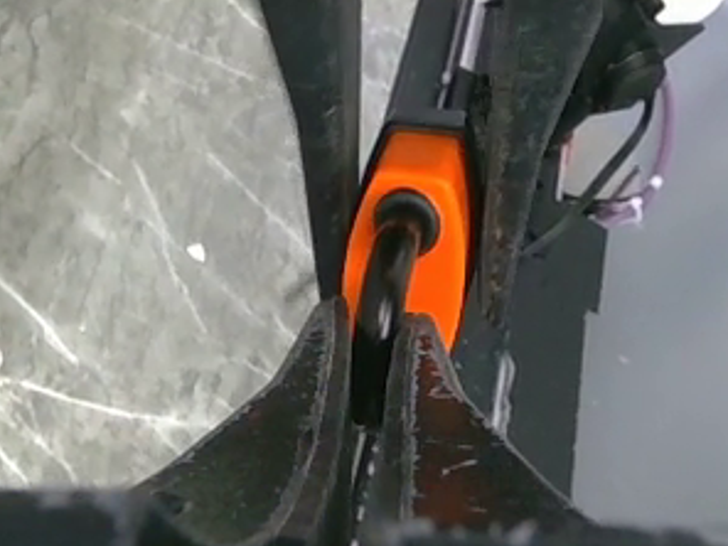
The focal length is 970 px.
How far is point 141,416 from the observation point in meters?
0.430

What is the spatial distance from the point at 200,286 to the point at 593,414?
0.232 metres

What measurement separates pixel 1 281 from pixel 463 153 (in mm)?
311

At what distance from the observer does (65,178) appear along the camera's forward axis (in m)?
0.460

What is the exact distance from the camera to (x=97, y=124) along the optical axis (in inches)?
18.89

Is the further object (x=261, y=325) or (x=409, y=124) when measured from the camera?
(x=261, y=325)

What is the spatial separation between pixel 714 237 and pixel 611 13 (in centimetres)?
23.6

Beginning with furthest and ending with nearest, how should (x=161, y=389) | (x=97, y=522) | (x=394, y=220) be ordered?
(x=161, y=389) → (x=394, y=220) → (x=97, y=522)

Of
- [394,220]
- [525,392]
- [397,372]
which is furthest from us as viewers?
[525,392]

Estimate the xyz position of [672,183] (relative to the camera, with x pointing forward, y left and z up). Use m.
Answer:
(0.664, -0.217, 0.063)

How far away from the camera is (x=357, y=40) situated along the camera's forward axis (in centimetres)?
16.9

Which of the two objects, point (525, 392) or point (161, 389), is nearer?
point (161, 389)

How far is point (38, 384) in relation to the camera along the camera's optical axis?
1.366 feet

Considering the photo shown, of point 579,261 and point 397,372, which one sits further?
point 579,261

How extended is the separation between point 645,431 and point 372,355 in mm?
468

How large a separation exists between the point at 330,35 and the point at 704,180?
1.916 feet

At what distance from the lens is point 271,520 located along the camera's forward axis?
0.073m

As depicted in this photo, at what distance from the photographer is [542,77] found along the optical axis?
158 millimetres

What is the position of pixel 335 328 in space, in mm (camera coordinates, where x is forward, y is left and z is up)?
(132, 4, -7)

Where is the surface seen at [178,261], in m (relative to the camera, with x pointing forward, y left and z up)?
(0.469, 0.089, 0.006)

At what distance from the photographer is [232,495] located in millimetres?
80

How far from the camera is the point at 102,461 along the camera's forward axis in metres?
0.415

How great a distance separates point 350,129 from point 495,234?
0.032 metres
